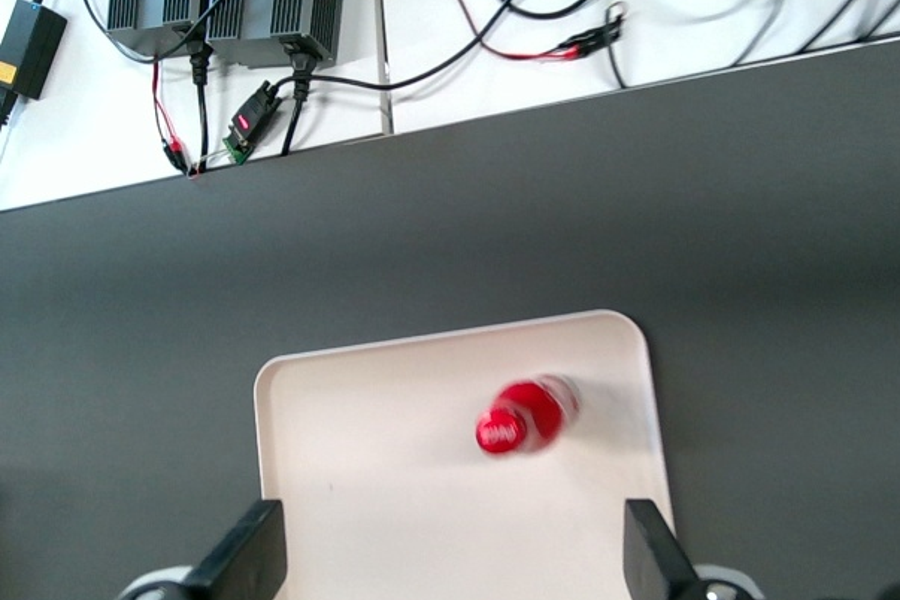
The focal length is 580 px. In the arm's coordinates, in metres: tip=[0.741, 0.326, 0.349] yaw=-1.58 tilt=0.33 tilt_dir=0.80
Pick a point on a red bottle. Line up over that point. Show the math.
Red bottle: at (520, 415)
Going straight down, the gripper lands at: (559, 423)
Error right in the picture ≈ -0.017 m
Error up in the picture ≈ 0.010 m
Picture right, in the arm's axes = (cos(yaw), sin(yaw)) = (cos(-1.58), sin(-1.58)) = (-0.009, -1.000)
Picture up, in the arm's axes = (-sin(yaw), cos(yaw)) = (1.000, -0.009)
Move = error right × picture right + error up × picture up = -0.017 × (-0.009, -1.000) + 0.010 × (1.000, -0.009) = (0.010, 0.017) m
Target = tip + move = (0.741, 0.326) + (0.010, 0.017) = (0.751, 0.343) m
Length of the move = √(0.010² + 0.017²) = 0.01972 m
Lined up already (within 0.02 m)? 0.01972 < 0.02, so yes
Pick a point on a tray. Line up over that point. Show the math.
Tray: at (390, 538)
Going straight down, the gripper lands at: (559, 423)
Error right in the picture ≈ -0.170 m
Error up in the picture ≈ -0.114 m
Picture right, in the arm's axes = (cos(yaw), sin(yaw)) = (cos(-1.58), sin(-1.58)) = (-0.009, -1.000)
Picture up, in the arm's axes = (-sin(yaw), cos(yaw)) = (1.000, -0.009)
Move = error right × picture right + error up × picture up = -0.170 × (-0.009, -1.000) + (-0.114) × (1.000, -0.009) = (-0.112, 0.171) m
Target = tip + move = (0.741, 0.326) + (-0.112, 0.171) = (0.629, 0.497) m
Length of the move = √((-0.112)² + 0.171²) = 0.204 m
Lined up already (within 0.02 m)? 0.204 ≥ 0.02, so no
